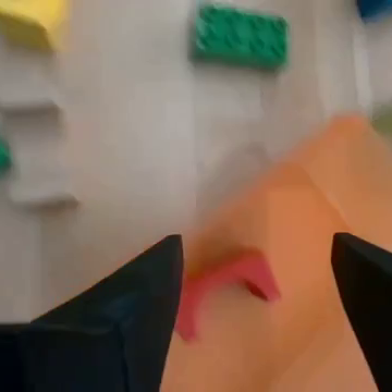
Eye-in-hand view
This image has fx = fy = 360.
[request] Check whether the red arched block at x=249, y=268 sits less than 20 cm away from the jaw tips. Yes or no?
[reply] Yes
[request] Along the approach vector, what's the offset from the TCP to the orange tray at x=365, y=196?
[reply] Approximately 12.2 cm.
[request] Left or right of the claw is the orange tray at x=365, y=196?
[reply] I'm going with right.
